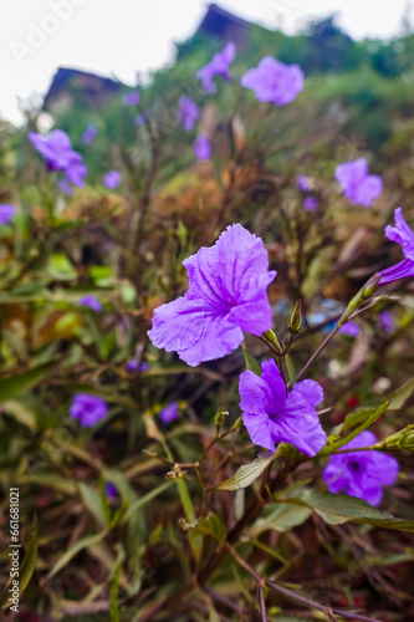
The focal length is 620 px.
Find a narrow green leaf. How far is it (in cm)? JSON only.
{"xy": [246, 474], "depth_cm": 22.8}
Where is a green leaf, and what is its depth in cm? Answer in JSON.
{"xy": [357, 431], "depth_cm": 23.2}
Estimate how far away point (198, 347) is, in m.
0.220
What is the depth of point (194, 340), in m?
0.225
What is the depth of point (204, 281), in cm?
23.5
